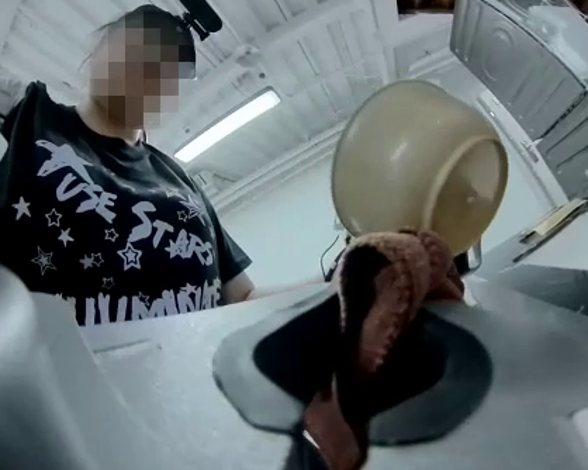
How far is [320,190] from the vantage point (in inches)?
113.78

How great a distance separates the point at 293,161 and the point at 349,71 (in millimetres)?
1391

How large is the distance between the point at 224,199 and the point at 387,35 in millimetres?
3030

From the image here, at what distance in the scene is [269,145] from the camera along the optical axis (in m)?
2.778

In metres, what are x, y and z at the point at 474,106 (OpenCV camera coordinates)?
(2.284, -1.575, 1.742)

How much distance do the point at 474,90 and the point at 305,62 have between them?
7.581 ft

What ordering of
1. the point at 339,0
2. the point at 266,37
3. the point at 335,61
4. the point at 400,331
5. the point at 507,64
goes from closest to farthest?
1. the point at 400,331
2. the point at 507,64
3. the point at 339,0
4. the point at 266,37
5. the point at 335,61

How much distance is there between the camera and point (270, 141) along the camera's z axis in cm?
270.3

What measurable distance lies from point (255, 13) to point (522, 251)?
7.135 ft

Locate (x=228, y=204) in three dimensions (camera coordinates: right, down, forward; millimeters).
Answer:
(-1028, -442, 3382)

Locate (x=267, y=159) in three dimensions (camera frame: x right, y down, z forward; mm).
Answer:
(-416, -1087, 3070)

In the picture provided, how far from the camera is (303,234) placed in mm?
2986

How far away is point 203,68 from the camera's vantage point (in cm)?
154.0

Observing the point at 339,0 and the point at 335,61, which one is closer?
the point at 339,0

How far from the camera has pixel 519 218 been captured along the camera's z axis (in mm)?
1572

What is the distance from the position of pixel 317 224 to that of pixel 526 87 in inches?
103.03

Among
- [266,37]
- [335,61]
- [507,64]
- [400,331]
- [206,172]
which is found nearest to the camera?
[400,331]

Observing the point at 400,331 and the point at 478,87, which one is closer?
the point at 400,331

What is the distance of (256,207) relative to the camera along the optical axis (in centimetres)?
334.1

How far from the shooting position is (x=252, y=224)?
3.360 m

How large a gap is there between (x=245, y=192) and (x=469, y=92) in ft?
11.563

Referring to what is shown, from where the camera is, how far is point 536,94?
409mm

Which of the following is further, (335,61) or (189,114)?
(189,114)
